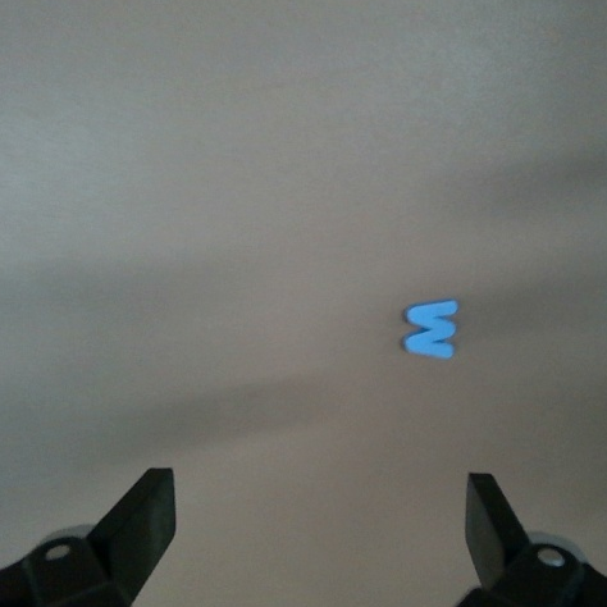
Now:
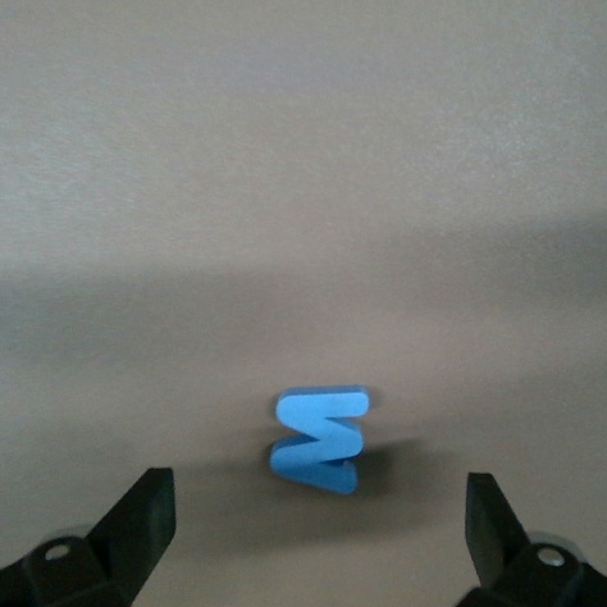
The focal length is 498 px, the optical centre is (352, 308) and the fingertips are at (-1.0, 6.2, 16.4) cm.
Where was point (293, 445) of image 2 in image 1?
[416, 334]
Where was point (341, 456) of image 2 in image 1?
[444, 337]
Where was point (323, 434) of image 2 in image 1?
[434, 326]
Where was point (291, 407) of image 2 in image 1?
[415, 313]
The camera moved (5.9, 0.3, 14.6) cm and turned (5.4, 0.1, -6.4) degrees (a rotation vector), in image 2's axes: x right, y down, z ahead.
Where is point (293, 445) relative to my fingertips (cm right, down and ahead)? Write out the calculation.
In image 1: (416, 334)
Lens distortion: small
With the camera's turn undone = (416, 334) rotated by (-5.4, -0.1, 6.4) degrees = (410, 388)
Shift in x = 410 − 293 = 117 px
Pixels from centre = 410 − 352 = 58 px
Depth = (focal length × move right − pixels from centre × move ahead) / shift = (498 × 5.9 − 58 × 14.6) / 117 = (2938.2 − 846.8) / 117 = 2091.4 / 117 = 17.9 cm
Right of the camera = (x − centre x) × depth / focal length = (293 − 352) × 17.9 / 498 = -2.1 cm
Down from the camera = (y − centre y) × depth / focal length = (445 − 308) × 17.9 / 498 = 4.9 cm
Offset = (right, down, depth) − fingertips = (-2.1, 4.9, 17.9) − (-1.0, 6.2, 16.4) = (-1.1, -1.3, 1.5) cm
Between the fingers? no
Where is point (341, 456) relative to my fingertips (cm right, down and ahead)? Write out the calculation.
In image 1: (444, 337)
Lens distortion: small
With the camera's turn undone = (444, 337) rotated by (-5.4, -0.1, 6.4) degrees = (438, 395)
Shift in x = 438 − 341 = 97 px
Pixels from centre = 438 − 352 = 86 px
Depth = (focal length × move right − pixels from centre × move ahead) / shift = (498 × 5.9 − 86 × 14.6) / 97 = (2938.2 − 1255.6) / 97 = 1682.6 / 97 = 17.3 cm
Right of the camera = (x − centre x) × depth / focal length = (341 − 352) × 17.3 / 498 = -0.4 cm
Down from the camera = (y − centre y) × depth / focal length = (456 − 308) × 17.3 / 498 = 5.1 cm
Offset = (right, down, depth) − fingertips = (-0.4, 5.1, 17.3) − (-1.0, 6.2, 16.4) = (0.6, -1.1, 0.9) cm
Between the fingers? maybe
